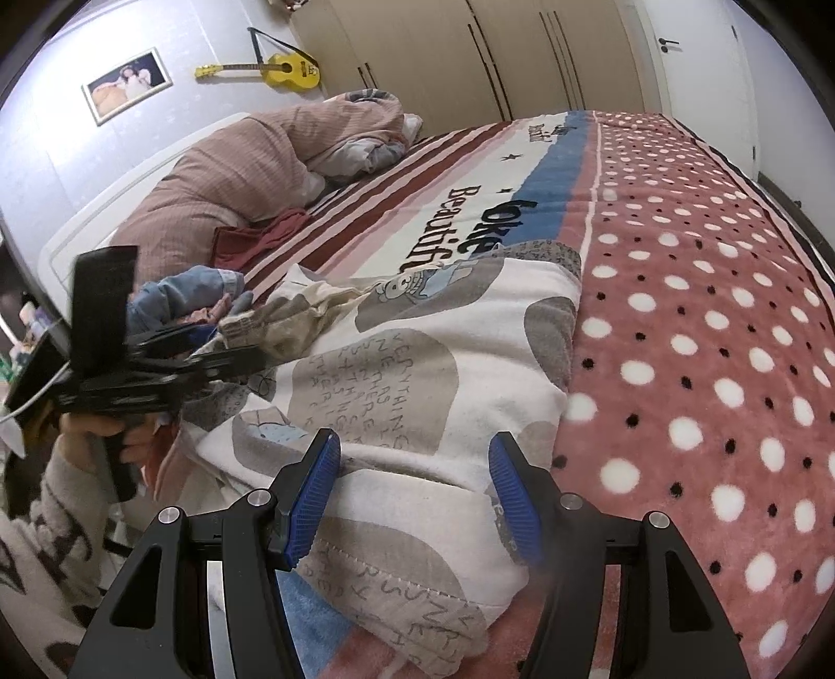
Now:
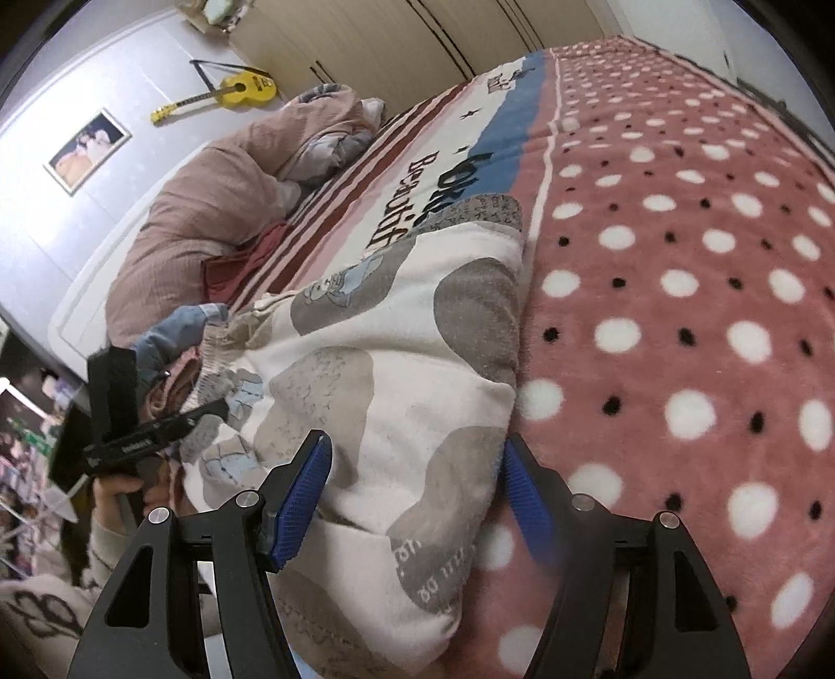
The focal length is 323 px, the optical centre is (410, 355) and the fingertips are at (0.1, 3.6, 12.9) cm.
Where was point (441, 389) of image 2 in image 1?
[523, 389]
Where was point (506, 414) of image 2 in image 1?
[558, 415]
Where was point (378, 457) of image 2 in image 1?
[464, 436]
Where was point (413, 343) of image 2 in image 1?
[503, 349]
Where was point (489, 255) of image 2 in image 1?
[568, 296]
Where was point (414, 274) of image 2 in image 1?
[505, 291]
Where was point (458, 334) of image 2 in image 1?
[543, 349]
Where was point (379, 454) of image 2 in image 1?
[465, 434]
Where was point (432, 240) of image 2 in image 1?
[519, 267]
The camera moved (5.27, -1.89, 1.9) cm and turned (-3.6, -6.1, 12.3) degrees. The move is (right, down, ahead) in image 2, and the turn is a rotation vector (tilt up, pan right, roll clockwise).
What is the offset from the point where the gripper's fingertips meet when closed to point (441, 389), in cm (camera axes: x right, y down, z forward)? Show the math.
In image 1: (523, 389)
Lens distortion: small
Without the rotation = (523, 389) rotated by (3.6, 6.1, -12.3) degrees = (565, 340)
Parallax in x = 565 − 441 = 124 px
Pixels from centre = 565 − 410 = 155 px
Depth = (focal length × move right − pixels from centre × move ahead) ÷ parallax = (323 × 5.27 − 155 × 1.9) ÷ 124 = (1702.21 − 294.5) ÷ 124 = 1407.71 ÷ 124 = 11.4 cm
Right of the camera = (x − centre x) × depth ÷ focal length = (441 − 410) × 11.4 ÷ 323 = 1.1 cm
Down from the camera = (y − centre y) × depth ÷ focal length = (389 − 355) × 11.4 ÷ 323 = 1.2 cm
From the fingertips = (right, down, depth) − fingertips = (1.1, 1.2, 11.4) − (0.1, 3.6, 12.9) = (1.0, -2.4, -1.5) cm
Is that point where the fingertips would close? no
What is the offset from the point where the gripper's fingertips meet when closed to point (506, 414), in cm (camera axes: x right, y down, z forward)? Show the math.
In image 1: (558, 415)
Lens distortion: too large to triangulate
Estimated depth ≈ 11.0 cm
Right of the camera ≈ 3.4 cm
Down from the camera ≈ 2.1 cm
From the fingertips = (right, down, depth) − fingertips = (3.4, 2.1, 11.0) − (0.1, 3.6, 12.9) = (3.3, -1.5, -1.9) cm
Is that point where the fingertips would close? no
